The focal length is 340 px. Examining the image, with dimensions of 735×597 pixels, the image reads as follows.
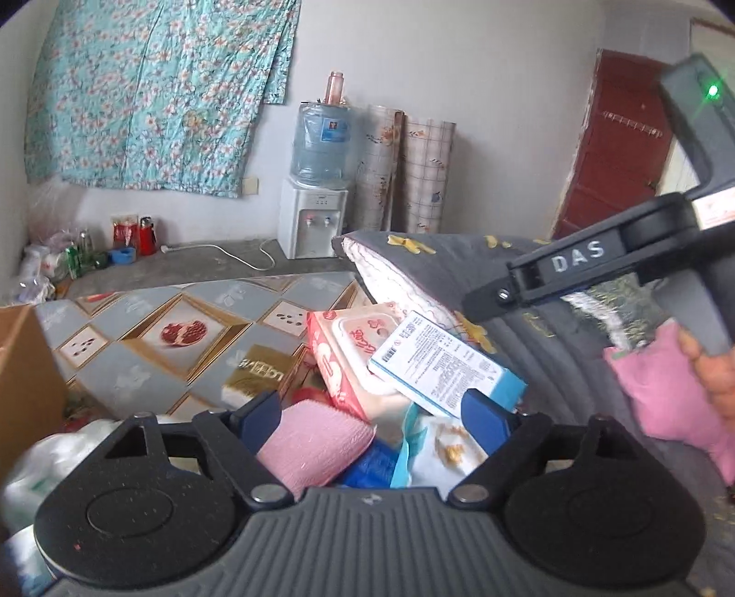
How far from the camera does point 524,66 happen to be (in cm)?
168.1

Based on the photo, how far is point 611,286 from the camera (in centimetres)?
52.5

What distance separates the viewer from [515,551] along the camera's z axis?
1.69 inches

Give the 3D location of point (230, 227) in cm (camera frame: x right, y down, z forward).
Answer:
(-74.2, -45.6, 166.3)

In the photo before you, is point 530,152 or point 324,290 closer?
point 324,290

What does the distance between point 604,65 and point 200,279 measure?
3252 millimetres

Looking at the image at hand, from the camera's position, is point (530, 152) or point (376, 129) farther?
point (530, 152)

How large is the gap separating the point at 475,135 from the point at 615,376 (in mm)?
1914

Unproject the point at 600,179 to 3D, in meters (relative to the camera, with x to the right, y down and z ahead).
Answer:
(1.816, -1.066, 2.127)

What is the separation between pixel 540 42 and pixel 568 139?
2.800 ft

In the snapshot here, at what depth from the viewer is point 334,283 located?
55.4 centimetres

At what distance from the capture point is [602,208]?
2.179 meters

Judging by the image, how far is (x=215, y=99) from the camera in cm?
124.6

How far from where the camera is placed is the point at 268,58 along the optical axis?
1224 mm

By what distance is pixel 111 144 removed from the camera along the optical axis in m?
1.112

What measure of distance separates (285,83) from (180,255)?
0.984 meters

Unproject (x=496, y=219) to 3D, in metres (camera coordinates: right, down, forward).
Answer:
(0.914, -0.693, 2.329)

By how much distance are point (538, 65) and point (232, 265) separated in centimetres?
234.9

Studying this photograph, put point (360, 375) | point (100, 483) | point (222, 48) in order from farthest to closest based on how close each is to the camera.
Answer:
point (222, 48) > point (360, 375) > point (100, 483)

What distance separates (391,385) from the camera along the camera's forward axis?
1.032 feet

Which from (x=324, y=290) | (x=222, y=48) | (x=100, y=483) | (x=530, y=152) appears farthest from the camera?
(x=530, y=152)

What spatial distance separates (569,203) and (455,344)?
9.293ft

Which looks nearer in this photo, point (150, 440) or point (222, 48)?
point (150, 440)
